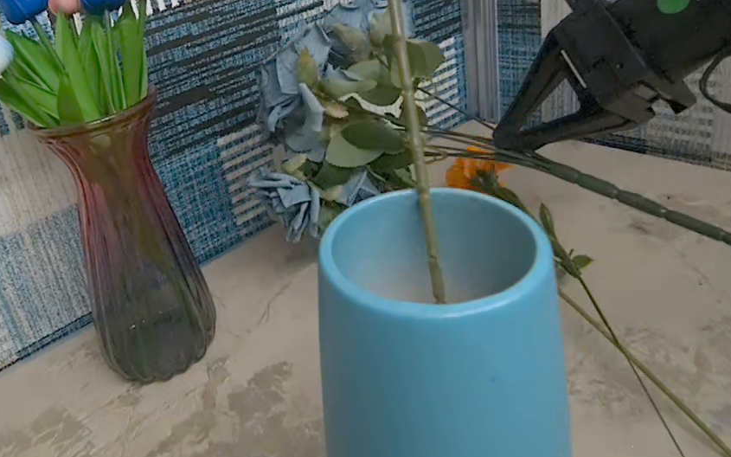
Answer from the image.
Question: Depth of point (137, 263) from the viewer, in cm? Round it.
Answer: 43cm

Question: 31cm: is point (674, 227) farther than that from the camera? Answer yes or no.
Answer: yes

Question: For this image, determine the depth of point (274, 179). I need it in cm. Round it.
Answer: 53cm

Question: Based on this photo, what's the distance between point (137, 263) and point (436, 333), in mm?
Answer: 330mm

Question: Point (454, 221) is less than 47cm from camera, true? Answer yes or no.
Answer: yes

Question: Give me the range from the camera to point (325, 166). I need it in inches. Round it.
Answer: 21in

